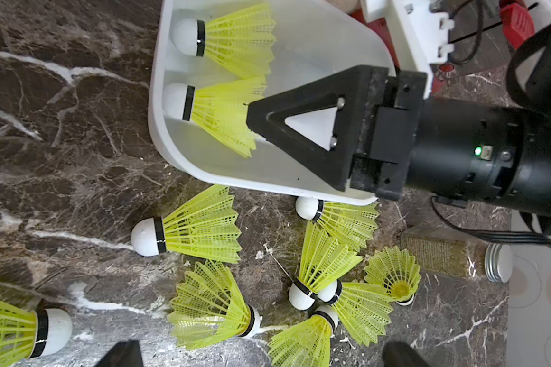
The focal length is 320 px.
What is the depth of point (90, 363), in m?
0.234
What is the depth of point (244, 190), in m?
0.310
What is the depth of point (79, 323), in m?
0.230
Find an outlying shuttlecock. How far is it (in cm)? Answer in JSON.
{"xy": [234, 38], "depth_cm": 25.4}
